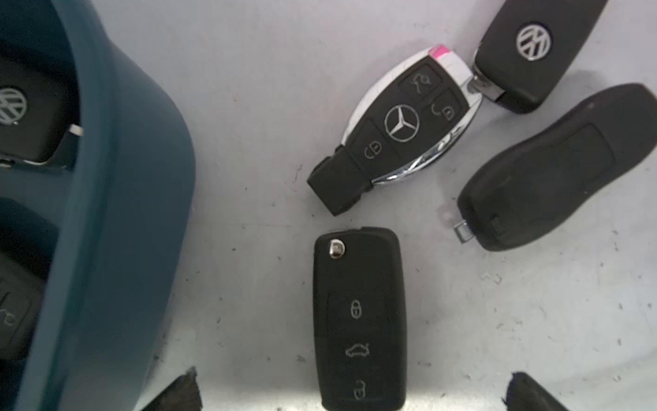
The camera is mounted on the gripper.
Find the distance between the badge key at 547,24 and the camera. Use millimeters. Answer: 110
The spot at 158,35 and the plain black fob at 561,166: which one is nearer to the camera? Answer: plain black fob at 561,166
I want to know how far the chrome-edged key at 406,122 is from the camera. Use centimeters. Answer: 11
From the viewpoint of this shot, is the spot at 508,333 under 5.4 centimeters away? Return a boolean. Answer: False
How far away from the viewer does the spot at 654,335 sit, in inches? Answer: 5
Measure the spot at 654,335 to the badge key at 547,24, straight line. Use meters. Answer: 0.12
